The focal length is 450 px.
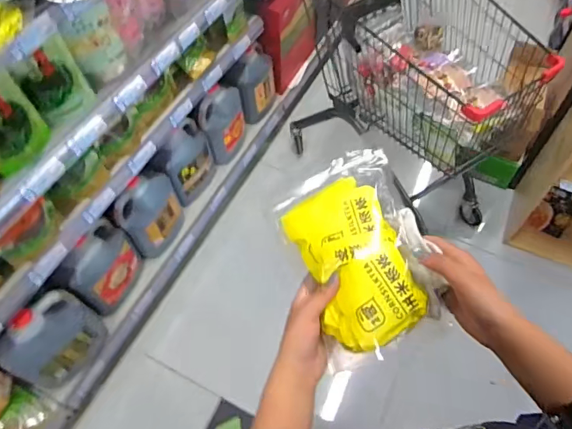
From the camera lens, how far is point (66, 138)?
976 mm

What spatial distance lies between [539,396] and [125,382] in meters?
1.448

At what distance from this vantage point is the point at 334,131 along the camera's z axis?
1856 millimetres

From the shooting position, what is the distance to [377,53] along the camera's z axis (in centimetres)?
117.1

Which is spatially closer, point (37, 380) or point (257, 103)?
point (37, 380)

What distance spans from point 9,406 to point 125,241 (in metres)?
0.486

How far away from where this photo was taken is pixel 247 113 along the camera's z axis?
1740 mm

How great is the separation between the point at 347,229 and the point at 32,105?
728 mm

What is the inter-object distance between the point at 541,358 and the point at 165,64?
1.038m

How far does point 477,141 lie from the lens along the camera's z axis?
44.96 inches

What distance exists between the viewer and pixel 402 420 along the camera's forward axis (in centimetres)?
165.3

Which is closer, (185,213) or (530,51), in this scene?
(530,51)

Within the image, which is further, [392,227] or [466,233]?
[466,233]

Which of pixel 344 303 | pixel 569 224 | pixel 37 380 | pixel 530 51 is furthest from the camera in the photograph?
pixel 569 224

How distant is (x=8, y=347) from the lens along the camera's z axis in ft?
3.755

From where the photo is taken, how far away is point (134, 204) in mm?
1342

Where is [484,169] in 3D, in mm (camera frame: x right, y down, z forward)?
(841, -193, 1836)

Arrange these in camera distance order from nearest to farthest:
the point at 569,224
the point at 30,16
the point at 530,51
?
the point at 30,16 < the point at 530,51 < the point at 569,224

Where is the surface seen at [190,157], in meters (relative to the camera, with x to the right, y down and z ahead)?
(-0.314, -0.197, 1.501)

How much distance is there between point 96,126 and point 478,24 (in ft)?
3.591

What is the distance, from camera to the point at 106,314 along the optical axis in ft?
4.446

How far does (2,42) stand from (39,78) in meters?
0.206

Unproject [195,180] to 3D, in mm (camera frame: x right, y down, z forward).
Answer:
(-307, -125, 1553)
